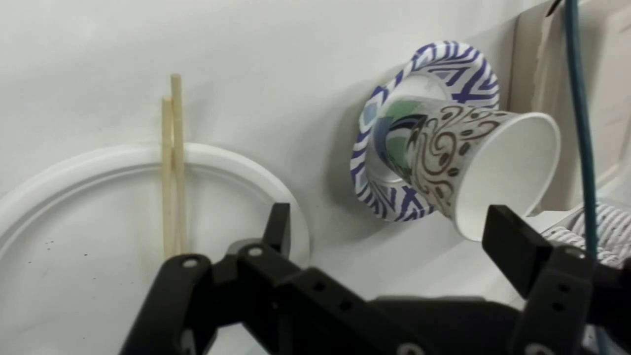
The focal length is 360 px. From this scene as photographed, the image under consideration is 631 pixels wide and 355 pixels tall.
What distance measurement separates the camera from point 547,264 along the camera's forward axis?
0.107m

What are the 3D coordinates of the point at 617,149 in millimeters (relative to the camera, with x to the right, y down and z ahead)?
(313, -31, 377)

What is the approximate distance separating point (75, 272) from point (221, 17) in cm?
18.7

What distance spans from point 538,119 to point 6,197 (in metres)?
0.297

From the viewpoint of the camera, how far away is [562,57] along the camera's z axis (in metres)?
0.293

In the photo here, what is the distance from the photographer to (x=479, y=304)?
94 millimetres

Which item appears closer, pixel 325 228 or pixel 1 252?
pixel 1 252

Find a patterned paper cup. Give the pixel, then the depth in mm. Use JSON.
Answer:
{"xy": [438, 143], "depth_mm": 224}

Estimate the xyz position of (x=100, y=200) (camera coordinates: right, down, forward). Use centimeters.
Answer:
(-13.3, 1.4, 22.1)

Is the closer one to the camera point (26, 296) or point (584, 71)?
point (26, 296)

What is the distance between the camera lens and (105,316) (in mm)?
258

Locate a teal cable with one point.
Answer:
[582,123]

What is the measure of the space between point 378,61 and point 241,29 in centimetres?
10.9

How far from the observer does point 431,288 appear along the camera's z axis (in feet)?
1.498

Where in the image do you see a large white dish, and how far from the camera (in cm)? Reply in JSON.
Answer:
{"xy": [257, 180], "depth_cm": 25.4}

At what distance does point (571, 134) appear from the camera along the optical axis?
12.68 inches

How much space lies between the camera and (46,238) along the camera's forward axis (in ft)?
0.711

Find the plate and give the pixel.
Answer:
(375, 182)

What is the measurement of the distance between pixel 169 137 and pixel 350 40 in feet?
0.463

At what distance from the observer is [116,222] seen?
23.2 centimetres

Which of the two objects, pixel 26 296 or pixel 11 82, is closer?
pixel 11 82
